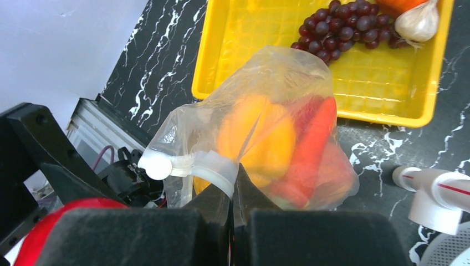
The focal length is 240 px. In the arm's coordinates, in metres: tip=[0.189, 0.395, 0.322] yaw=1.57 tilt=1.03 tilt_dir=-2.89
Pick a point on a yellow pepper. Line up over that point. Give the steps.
Yellow pepper: pixel (266, 152)
Going straight down, the gripper lands at: (232, 166)
Error right in the image ≈ 0.017 m
Error up in the image ≈ 0.008 m
Image right, in the arm's axes = (cos(yaw), sin(yaw)) = (cos(1.57), sin(1.57)) = (0.001, 1.000)
Image up, in the arm's axes = (-sin(yaw), cos(yaw)) = (-1.000, 0.001)
Move = error right · image right + error up · image up = 0.017 · (0.001, 1.000) + 0.008 · (-1.000, 0.001) = (-0.008, 0.017) m
Target = tip + move = (0.189, 0.395) + (-0.008, 0.017) = (0.181, 0.412) m
Distance to move = √((-0.008)² + 0.017²) = 0.019 m
Lined up to begin with (within 0.02 m)? 0.019 < 0.02, so yes
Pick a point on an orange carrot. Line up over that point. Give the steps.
Orange carrot: pixel (294, 188)
Going straight down, the gripper lands at: (232, 166)
Error right in the image ≈ 0.031 m
Error up in the image ≈ -0.017 m
Image right, in the arm's axes = (cos(yaw), sin(yaw)) = (cos(1.57), sin(1.57)) = (0.001, 1.000)
Image up, in the arm's axes = (-sin(yaw), cos(yaw)) = (-1.000, 0.001)
Move = error right · image right + error up · image up = 0.031 · (0.001, 1.000) + (-0.017) · (-1.000, 0.001) = (0.017, 0.031) m
Target = tip + move = (0.189, 0.395) + (0.017, 0.031) = (0.206, 0.426) m
Distance to move = √(0.017² + 0.031²) = 0.035 m
Lined up to begin with (within 0.02 m)? 0.035 ≥ 0.02, so no
